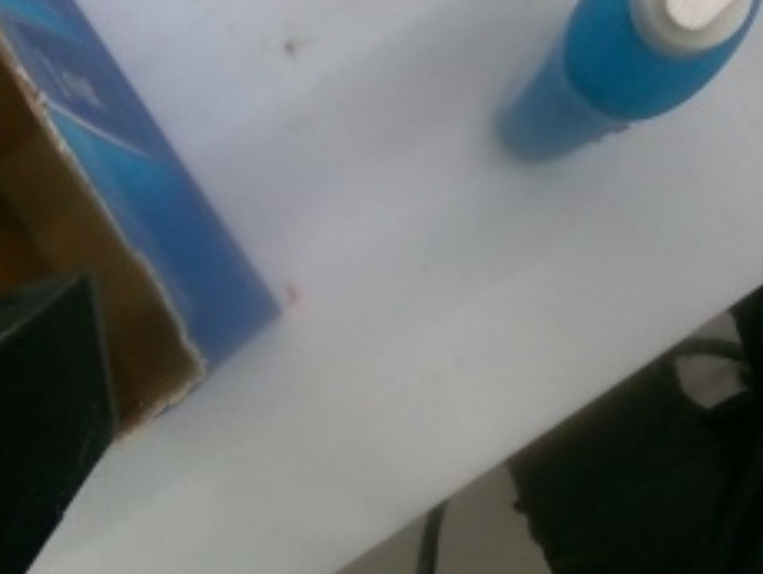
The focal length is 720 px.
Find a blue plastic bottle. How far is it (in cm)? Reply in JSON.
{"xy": [668, 4], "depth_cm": 20.2}
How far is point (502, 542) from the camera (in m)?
1.116
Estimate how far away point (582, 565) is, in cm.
53.7
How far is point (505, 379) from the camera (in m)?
0.407
